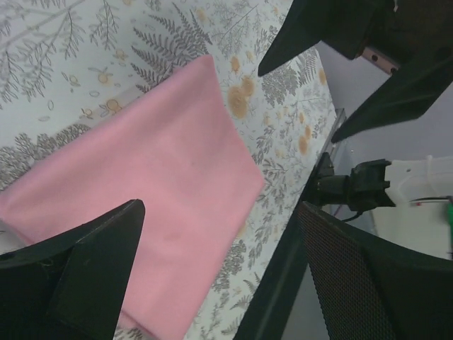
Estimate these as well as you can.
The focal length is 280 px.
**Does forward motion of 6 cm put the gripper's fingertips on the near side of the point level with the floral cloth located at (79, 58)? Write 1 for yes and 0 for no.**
1

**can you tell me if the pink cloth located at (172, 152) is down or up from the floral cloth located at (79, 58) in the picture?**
down

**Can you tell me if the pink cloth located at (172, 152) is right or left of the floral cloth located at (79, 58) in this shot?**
right

